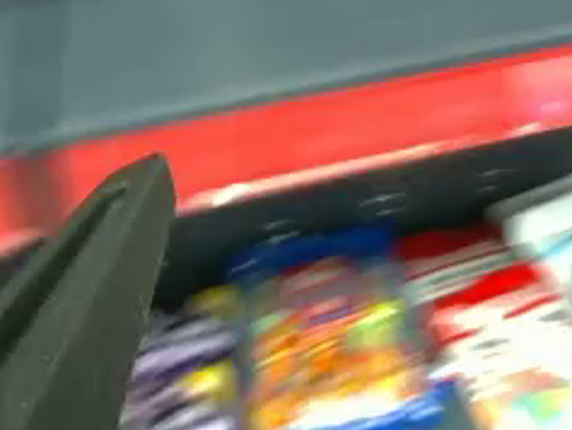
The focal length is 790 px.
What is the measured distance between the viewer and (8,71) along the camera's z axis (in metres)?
0.449

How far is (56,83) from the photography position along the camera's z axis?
0.432 meters

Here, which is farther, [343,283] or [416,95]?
[343,283]

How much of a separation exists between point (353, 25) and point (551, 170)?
49.4cm

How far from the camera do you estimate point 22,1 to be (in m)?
0.513

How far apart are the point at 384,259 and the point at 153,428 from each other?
0.878 feet

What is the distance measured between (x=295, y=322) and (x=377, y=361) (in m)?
0.089

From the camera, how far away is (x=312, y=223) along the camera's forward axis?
0.838m

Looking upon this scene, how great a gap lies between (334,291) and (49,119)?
1.352 ft

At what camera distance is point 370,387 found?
0.689 meters

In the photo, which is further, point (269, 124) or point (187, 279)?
point (187, 279)

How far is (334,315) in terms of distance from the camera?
29.36 inches

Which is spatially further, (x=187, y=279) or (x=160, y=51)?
(x=187, y=279)

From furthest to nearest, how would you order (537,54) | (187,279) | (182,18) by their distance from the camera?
(187,279) > (182,18) > (537,54)

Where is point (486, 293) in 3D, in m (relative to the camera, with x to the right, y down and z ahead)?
(0.192, 0.077, 0.734)

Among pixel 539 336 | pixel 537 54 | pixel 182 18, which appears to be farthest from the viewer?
pixel 539 336

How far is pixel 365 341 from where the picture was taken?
722mm

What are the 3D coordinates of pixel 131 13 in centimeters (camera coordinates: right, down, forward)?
(-8.6, -11.6, 47.9)

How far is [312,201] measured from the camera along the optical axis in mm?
823

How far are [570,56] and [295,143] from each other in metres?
0.147

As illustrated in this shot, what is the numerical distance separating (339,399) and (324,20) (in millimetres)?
368

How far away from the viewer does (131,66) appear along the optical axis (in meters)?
0.432

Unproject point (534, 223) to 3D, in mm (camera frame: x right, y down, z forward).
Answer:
(251, 10, 765)
